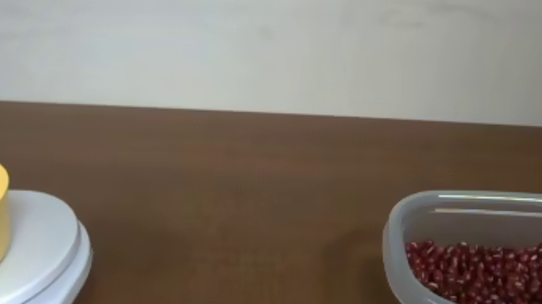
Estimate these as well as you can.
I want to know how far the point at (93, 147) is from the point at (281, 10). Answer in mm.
255 mm or so.
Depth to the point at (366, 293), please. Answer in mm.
350 mm.
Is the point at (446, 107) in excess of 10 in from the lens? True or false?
True.
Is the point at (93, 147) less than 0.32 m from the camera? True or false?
False.
